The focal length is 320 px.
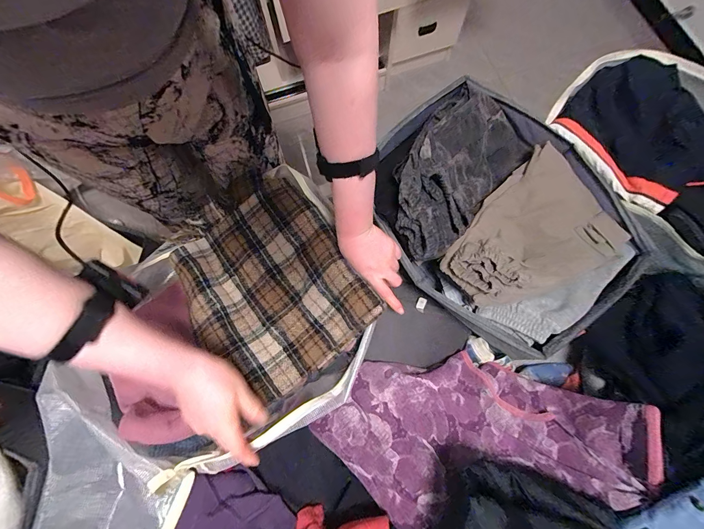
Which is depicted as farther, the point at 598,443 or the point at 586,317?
the point at 586,317

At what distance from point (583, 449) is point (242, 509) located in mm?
515

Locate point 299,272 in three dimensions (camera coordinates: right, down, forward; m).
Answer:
(-0.089, 0.014, 0.536)

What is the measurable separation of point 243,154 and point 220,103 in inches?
4.56

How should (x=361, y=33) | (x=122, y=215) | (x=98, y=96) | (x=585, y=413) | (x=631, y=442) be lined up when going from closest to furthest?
(x=361, y=33)
(x=98, y=96)
(x=631, y=442)
(x=585, y=413)
(x=122, y=215)

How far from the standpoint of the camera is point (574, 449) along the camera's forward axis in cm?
46.7

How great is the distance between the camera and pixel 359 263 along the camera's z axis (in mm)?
492

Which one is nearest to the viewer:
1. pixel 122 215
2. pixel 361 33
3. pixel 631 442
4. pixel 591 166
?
pixel 361 33

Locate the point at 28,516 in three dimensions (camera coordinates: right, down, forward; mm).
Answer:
(-412, 321, 402)

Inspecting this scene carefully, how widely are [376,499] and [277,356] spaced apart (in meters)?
0.27

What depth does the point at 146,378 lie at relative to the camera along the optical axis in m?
0.35

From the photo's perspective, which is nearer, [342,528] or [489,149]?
[342,528]

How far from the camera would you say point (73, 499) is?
1.426 feet

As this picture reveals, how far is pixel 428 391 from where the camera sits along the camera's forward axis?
0.52 metres

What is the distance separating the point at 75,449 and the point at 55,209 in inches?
37.48

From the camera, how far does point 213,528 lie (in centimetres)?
46.1

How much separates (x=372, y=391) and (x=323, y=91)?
440 millimetres

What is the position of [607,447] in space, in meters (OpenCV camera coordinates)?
(0.361, 0.259, 0.447)

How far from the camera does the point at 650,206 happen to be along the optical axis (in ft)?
1.85

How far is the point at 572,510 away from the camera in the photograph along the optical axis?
41.3 centimetres

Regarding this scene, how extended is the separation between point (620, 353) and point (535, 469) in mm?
248

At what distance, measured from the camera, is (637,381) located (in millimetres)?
512

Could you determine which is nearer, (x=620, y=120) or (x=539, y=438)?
(x=539, y=438)
